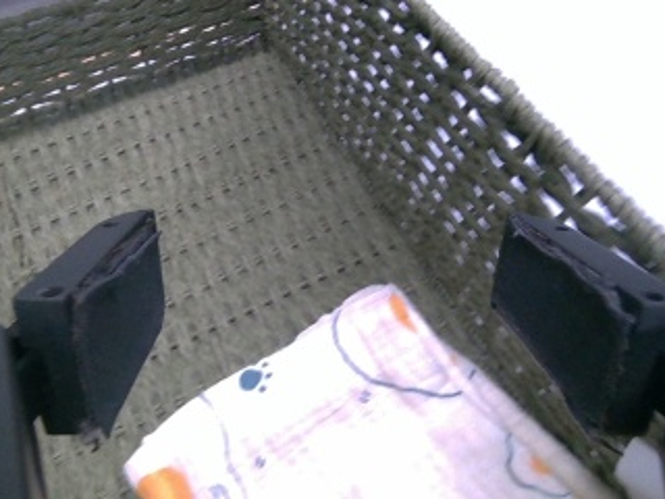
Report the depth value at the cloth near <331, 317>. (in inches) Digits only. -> 7.8
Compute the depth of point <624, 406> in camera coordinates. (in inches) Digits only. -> 2.8
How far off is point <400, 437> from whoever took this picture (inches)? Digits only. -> 7.3
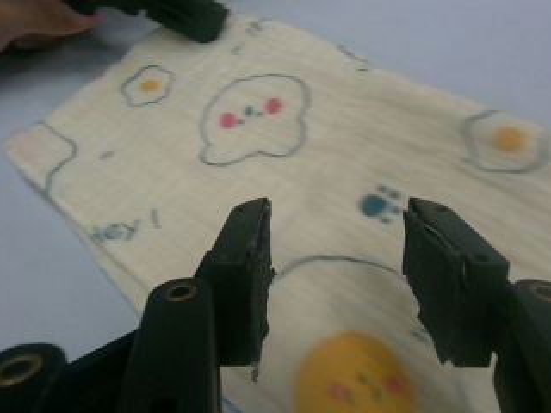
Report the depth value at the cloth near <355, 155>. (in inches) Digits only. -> 6.5
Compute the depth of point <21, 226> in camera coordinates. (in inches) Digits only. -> 7.3
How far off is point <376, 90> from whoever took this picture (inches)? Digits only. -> 7.1
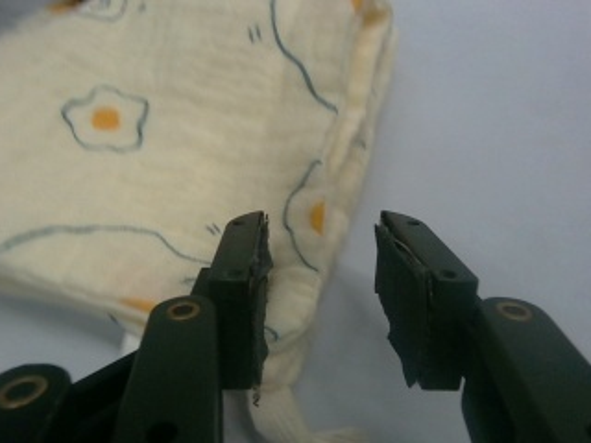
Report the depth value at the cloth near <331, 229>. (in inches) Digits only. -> 4.4
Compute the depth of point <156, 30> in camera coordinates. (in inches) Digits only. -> 7.1
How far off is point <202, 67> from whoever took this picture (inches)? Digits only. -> 6.7
